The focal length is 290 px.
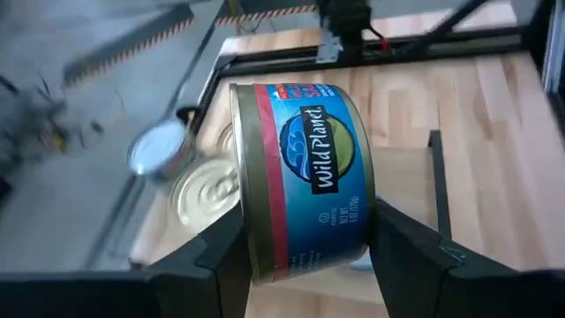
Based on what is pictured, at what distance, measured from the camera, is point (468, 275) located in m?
0.055

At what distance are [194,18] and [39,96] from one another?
1671mm

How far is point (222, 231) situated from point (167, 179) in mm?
314

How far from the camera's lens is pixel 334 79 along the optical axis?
2.252 feet

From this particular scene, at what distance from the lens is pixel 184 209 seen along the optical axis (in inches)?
9.93

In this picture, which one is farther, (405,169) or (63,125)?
(63,125)

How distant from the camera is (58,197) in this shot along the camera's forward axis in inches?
77.05

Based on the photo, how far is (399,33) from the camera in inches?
28.14

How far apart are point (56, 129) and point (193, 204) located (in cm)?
284.1

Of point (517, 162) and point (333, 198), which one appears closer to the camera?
point (333, 198)

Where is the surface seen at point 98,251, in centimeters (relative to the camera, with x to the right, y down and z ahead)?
(-108.7, 52.3, 164.9)

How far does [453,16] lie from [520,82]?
0.600ft

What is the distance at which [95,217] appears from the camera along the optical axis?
1.789 meters

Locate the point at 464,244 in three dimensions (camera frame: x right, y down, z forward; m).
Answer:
(0.270, 0.124, 0.425)

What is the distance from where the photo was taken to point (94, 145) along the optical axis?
217.0 cm

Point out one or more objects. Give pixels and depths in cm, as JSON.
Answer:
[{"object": "blue-labelled tin", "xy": [299, 172], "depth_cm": 8.5}]

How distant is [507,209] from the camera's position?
0.434 meters

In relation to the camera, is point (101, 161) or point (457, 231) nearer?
point (457, 231)
